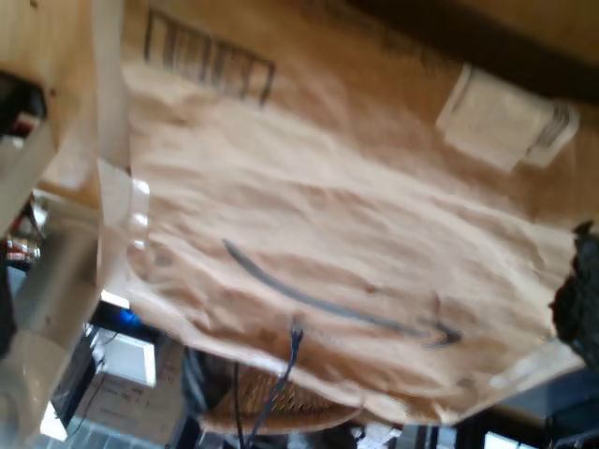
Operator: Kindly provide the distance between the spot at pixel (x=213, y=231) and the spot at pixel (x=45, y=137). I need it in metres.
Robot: approx. 0.208 m
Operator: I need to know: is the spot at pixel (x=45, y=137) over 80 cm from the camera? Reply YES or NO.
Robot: NO
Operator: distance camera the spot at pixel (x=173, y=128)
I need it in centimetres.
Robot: approx. 40.2 cm
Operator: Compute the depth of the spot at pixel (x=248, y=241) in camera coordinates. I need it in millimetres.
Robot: approx. 526 mm
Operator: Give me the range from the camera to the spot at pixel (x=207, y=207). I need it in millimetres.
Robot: approx. 499 mm
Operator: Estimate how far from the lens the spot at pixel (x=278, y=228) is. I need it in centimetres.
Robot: approx. 49.1 cm
